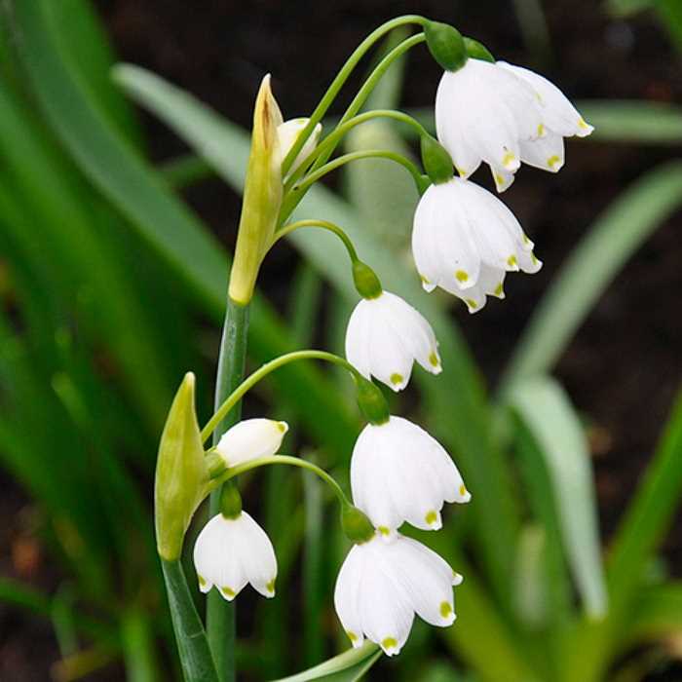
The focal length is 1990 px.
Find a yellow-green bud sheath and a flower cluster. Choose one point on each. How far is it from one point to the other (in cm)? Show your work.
Yellow-green bud sheath: pixel (258, 197), depth ~ 33.5 cm
Flower cluster: pixel (384, 336), depth ~ 33.3 cm
Difference across the image ~ 3.2 cm
Depth difference = 33.5 - 33.3 = 0.2 cm
Total distance = sqrt(difference across the image**2 + depth difference**2) = sqrt(3.2**2 + 0.2**2) = 3.2 cm
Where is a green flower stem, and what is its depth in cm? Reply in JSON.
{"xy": [342, 81], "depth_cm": 32.7}
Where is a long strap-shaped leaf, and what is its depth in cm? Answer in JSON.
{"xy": [566, 480], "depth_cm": 54.9}
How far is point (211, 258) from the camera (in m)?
0.573
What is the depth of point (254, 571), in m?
0.341
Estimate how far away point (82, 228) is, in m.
0.647
